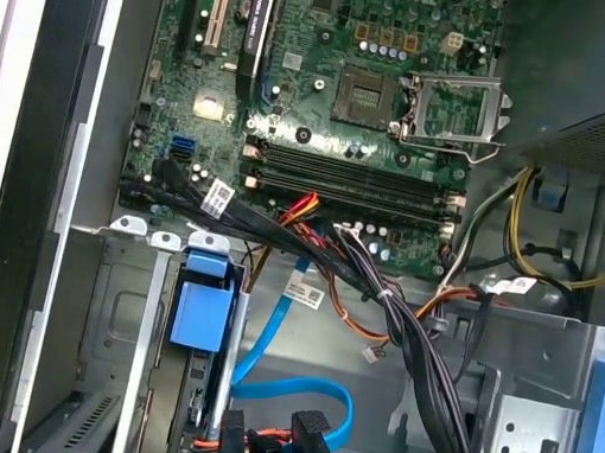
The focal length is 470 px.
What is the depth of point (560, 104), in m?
0.269
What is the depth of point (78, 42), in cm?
18.0
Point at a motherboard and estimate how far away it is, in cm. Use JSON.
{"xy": [286, 68], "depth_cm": 34.2}
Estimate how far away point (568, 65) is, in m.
0.271
